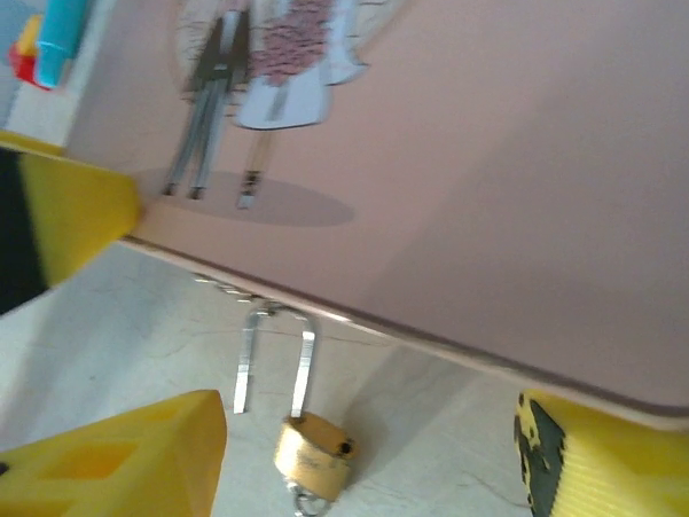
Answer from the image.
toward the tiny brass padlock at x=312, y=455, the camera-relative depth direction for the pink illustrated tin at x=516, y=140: farther
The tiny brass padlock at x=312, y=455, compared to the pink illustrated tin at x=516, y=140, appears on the left side in the image.
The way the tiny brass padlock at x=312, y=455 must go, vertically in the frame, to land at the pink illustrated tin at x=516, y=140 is up.
